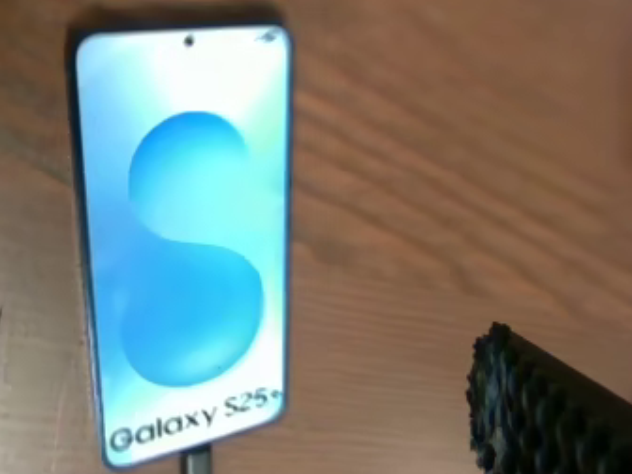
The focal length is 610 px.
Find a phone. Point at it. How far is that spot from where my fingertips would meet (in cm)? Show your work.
Where the fingertips would meet: at (219, 365), depth ~ 9.5 cm
Phone: at (177, 72), depth ~ 19.3 cm
Forward = object depth - fingertip depth = 19.3 - 9.5 = 9.8 cm
Right of the fingertips ~ -1.4 cm
Down from the fingertips ~ -5.8 cm
Total distance = sqrt(forward**2 + right**2 + down**2) = sqrt(9.8**2 + (-1.4)**2 + (-5.8)**2) = 11.5 cm
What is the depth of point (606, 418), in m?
0.07
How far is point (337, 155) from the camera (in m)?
0.24
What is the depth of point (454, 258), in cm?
28.3
